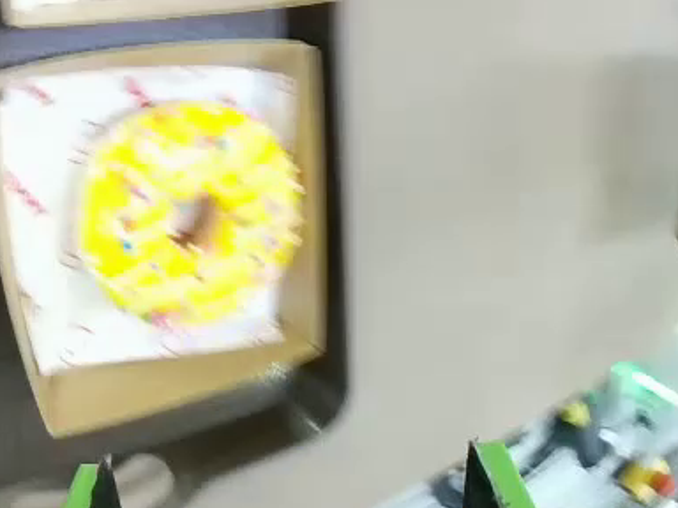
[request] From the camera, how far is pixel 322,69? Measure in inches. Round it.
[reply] 11 in.
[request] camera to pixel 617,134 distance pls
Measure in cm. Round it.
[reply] 45 cm from the camera.
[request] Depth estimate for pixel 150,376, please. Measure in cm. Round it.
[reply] Depth: 27 cm.
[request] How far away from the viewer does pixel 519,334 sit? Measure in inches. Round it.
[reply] It's 17 in away.
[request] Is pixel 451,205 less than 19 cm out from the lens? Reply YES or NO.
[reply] NO.
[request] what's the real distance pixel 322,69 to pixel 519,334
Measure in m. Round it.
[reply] Just about 0.26 m.
